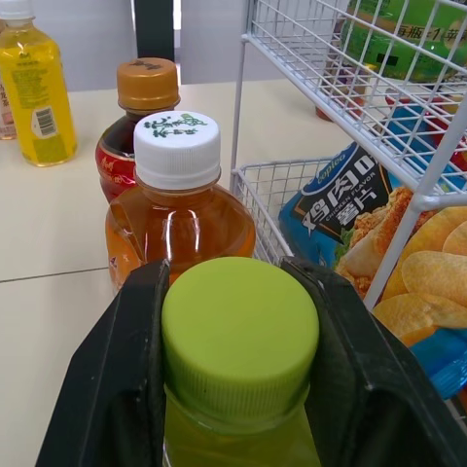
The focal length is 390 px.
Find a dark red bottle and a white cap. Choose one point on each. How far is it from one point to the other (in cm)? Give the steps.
Dark red bottle: at (147, 80), depth ~ 18.8 cm
White cap: at (175, 143), depth ~ 12.6 cm
Offset in the image plane ~ 4.9 cm
Depth offset = 18.8 - 12.6 = 6.2 cm
Distance = sqrt(offset in the image plane**2 + depth offset**2) = sqrt(4.9**2 + 6.2**2) = 7.9 cm
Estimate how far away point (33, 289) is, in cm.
28.7
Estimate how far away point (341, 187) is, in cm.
25.0
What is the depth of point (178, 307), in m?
0.074
